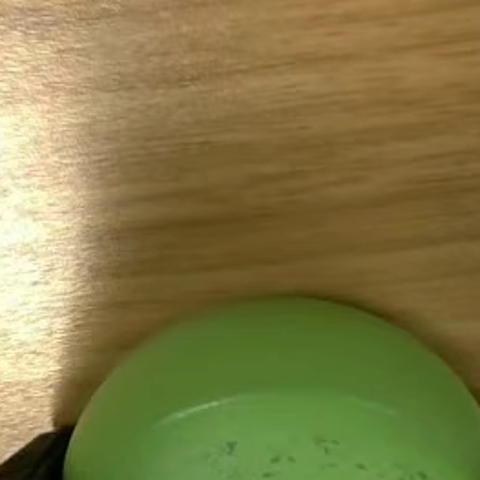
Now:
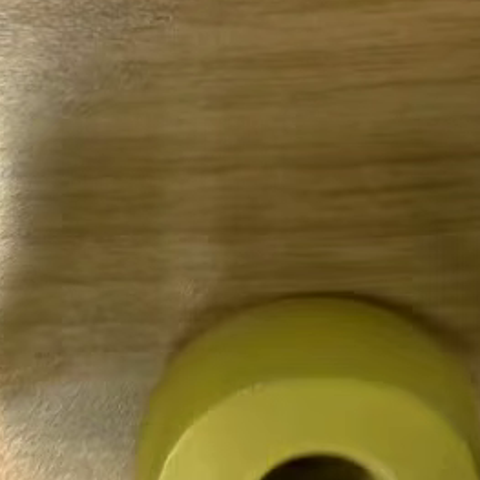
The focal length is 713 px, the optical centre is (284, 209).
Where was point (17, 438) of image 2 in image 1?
out of view
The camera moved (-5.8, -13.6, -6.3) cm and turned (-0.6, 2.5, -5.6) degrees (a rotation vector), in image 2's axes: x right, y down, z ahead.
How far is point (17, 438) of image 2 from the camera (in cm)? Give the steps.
In image 1: out of view, so can't triangulate
Depth: about 10.9 cm
